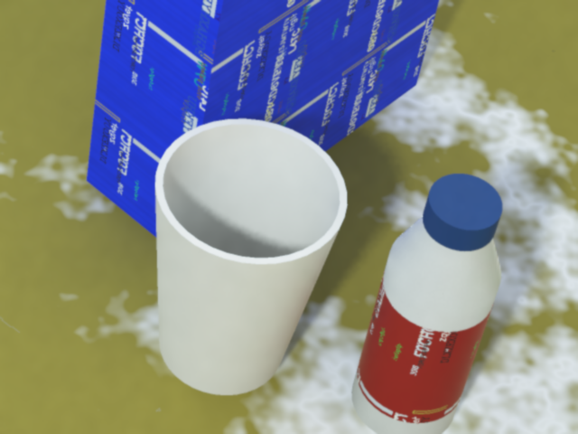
<question>Of the two, the bottle at <431, 311> and the spot at pixel <553, 165>, which is closest to the camera?
a. the bottle at <431, 311> b. the spot at pixel <553, 165></question>
<answer>a</answer>
<question>Estimate how far from the lens the cup at <242, 214> is.
a. 53.4cm b. 157.7cm c. 91.7cm</question>
<answer>c</answer>
<question>Determine the distance from the cup at <242, 214> to the bottle at <431, 311>.
a. 11.1cm b. 19.3cm</question>
<answer>a</answer>
